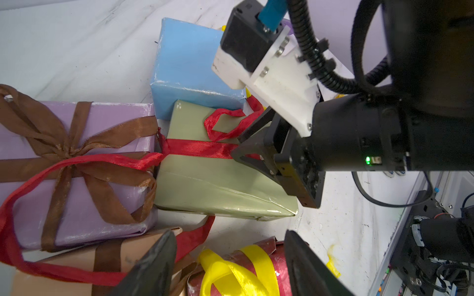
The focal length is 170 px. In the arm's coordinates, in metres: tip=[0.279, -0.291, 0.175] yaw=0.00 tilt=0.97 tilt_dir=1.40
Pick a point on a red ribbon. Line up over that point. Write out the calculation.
Red ribbon: pixel (190, 239)
Spot straight below the gripper: (206, 239)
Error right in the image ≈ -0.022 m
Error up in the image ≈ -0.001 m
Image right, in the arm's axes = (cos(yaw), sin(yaw)) = (cos(0.00), sin(0.00)) = (1.000, 0.000)
Image up, in the arm's axes = (-sin(yaw), cos(yaw)) = (0.000, 1.000)
Move = error right × image right + error up × image up = -0.022 × (1.000, 0.000) + (-0.001) × (0.000, 1.000) = (-0.022, -0.001) m
Target = tip + move = (0.279, -0.291) + (-0.022, -0.001) = (0.257, -0.292) m
Distance to move = √((-0.022)² + (-0.001)²) = 0.022 m
Lined up already (within 0.02 m)? 0.022 ≥ 0.02, so no
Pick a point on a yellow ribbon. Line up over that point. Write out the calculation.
Yellow ribbon: pixel (234, 281)
Spot straight below the gripper: (206, 239)
Error right in the image ≈ 0.020 m
Error up in the image ≈ -0.032 m
Image right, in the arm's axes = (cos(yaw), sin(yaw)) = (cos(0.00), sin(0.00)) = (1.000, 0.000)
Image up, in the arm's axes = (-sin(yaw), cos(yaw)) = (0.000, 1.000)
Move = error right × image right + error up × image up = 0.020 × (1.000, 0.000) + (-0.032) × (0.000, 1.000) = (0.020, -0.032) m
Target = tip + move = (0.279, -0.291) + (0.020, -0.032) = (0.299, -0.323) m
Distance to move = √(0.020² + (-0.032)²) = 0.038 m
Lined up already (within 0.02 m)? 0.038 ≥ 0.02, so no
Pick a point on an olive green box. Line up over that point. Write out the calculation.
Olive green box: pixel (201, 185)
Spot straight below the gripper: (206, 239)
Error right in the image ≈ -0.016 m
Error up in the image ≈ 0.051 m
Image right, in the arm's axes = (cos(yaw), sin(yaw)) = (cos(0.00), sin(0.00)) = (1.000, 0.000)
Image up, in the arm's axes = (-sin(yaw), cos(yaw)) = (0.000, 1.000)
Move = error right × image right + error up × image up = -0.016 × (1.000, 0.000) + 0.051 × (0.000, 1.000) = (-0.016, 0.051) m
Target = tip + move = (0.279, -0.291) + (-0.016, 0.051) = (0.263, -0.240) m
Distance to move = √((-0.016)² + 0.051²) = 0.053 m
Lined up already (within 0.02 m)? 0.053 ≥ 0.02, so no
